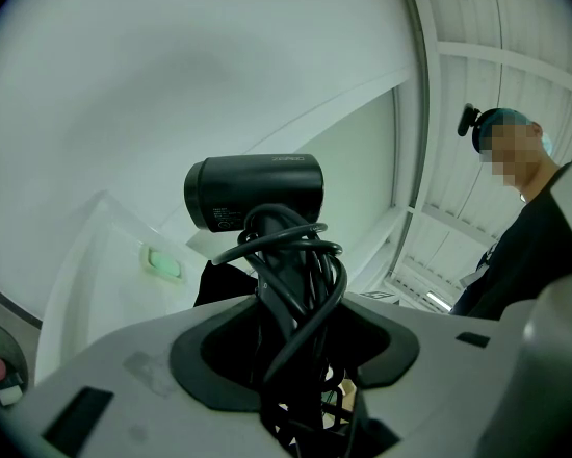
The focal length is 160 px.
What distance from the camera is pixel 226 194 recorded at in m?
0.113

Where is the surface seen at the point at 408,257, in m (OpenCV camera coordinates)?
(2.648, 0.663, 2.891)

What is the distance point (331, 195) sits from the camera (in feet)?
3.237

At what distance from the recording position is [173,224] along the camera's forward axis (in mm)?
385

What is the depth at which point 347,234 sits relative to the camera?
1.449m

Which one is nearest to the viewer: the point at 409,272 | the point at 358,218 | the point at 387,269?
the point at 358,218

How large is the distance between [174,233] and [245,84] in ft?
1.478

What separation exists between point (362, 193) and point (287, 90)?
109.6 centimetres

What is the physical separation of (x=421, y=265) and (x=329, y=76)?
3.805 meters

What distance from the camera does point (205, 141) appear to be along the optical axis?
33.4 cm

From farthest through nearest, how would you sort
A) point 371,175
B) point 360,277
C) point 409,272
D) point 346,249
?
point 409,272, point 360,277, point 346,249, point 371,175

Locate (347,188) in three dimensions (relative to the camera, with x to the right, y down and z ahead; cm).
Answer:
(45.0, -28.9, 106.9)

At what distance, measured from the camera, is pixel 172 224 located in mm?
384

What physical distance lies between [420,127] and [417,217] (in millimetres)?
1304

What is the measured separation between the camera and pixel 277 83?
13.46 inches

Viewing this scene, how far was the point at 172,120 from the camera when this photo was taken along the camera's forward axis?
26.4cm

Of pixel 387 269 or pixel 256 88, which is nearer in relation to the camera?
pixel 256 88

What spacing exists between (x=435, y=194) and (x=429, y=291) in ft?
9.011

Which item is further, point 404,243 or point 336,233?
point 404,243

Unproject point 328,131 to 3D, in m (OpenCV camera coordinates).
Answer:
(0.218, -0.504, 0.711)

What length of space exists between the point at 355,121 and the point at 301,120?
1.923 feet

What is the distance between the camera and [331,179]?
2.989ft

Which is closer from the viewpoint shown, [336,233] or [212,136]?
[212,136]
